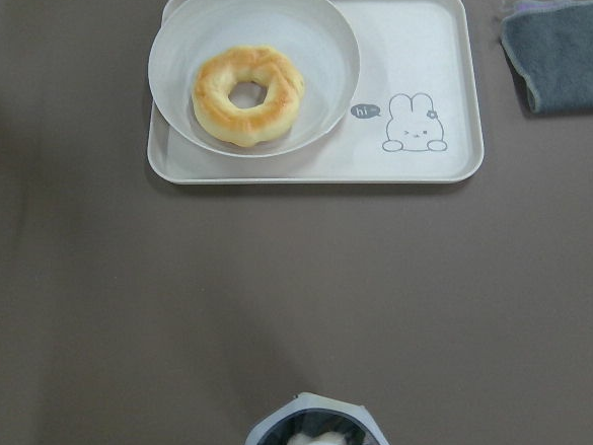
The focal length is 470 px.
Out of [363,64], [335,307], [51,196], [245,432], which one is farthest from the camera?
[363,64]

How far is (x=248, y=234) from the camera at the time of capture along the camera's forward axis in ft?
1.396

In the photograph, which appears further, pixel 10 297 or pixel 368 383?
pixel 10 297

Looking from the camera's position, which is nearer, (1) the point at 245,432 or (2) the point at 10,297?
(1) the point at 245,432

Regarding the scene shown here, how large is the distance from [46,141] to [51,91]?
57 millimetres

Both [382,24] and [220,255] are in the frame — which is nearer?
[220,255]

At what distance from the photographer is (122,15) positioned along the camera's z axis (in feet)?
1.667

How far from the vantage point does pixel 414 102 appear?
0.468 metres

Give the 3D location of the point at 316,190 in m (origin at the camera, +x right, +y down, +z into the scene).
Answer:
(0.019, -0.030, 0.439)

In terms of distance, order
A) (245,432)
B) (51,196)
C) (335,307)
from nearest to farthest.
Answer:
(245,432) → (335,307) → (51,196)

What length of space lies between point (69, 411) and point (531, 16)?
22.62 inches

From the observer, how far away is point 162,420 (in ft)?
1.233

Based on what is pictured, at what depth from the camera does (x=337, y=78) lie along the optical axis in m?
0.473

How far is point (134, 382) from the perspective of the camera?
385mm

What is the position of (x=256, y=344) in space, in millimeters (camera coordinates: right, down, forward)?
(-33, 102, 395)

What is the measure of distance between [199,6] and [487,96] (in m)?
0.301

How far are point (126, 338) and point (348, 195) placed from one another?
0.763ft

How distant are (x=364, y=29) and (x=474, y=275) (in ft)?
0.899

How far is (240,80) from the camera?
0.446 m

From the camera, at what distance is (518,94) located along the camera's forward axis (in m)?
0.472

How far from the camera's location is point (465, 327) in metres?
0.398

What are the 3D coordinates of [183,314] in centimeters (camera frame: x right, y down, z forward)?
(-9.7, 7.9, 40.3)

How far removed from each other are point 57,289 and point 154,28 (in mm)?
287
